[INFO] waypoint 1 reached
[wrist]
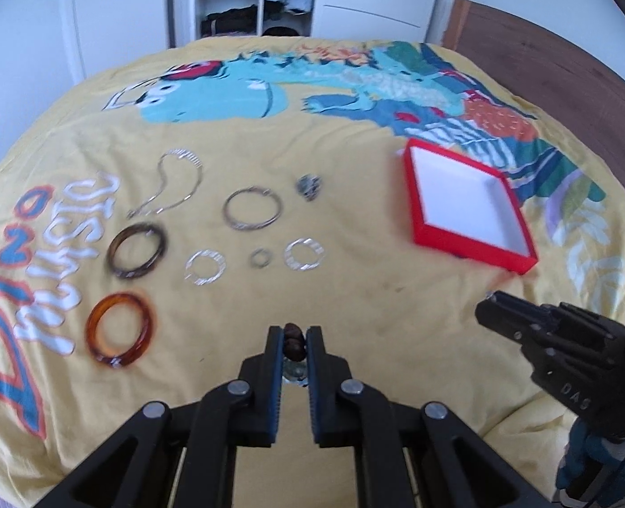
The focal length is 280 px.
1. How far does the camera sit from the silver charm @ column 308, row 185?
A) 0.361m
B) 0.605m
A)
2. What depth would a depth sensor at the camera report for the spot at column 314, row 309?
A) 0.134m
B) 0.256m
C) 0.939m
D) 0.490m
B)
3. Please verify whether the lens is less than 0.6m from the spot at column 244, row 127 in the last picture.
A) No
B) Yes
B)
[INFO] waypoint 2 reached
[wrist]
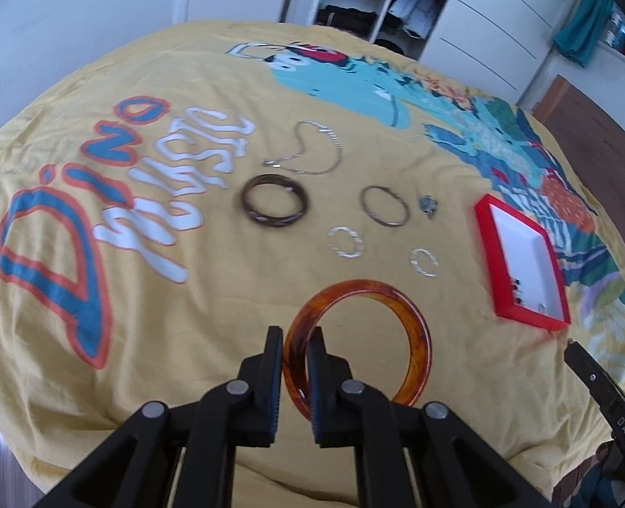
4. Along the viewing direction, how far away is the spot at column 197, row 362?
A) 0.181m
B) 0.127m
A)
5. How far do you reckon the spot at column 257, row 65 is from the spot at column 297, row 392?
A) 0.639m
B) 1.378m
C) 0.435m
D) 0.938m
A)
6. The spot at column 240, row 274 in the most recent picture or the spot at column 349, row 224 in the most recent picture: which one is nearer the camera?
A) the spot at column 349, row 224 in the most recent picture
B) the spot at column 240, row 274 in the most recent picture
B)
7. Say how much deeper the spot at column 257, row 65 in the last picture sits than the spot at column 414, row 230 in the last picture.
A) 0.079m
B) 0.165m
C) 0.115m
B)
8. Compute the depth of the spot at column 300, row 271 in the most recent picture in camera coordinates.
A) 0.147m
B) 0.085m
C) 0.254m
C)
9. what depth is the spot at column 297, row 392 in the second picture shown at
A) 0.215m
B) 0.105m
B)
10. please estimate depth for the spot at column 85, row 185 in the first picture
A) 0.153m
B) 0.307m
B)
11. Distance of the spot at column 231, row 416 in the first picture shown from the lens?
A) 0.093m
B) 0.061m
B)
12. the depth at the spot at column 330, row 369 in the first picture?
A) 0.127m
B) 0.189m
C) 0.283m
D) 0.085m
D)
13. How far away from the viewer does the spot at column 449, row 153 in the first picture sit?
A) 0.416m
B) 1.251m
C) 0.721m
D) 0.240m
A)
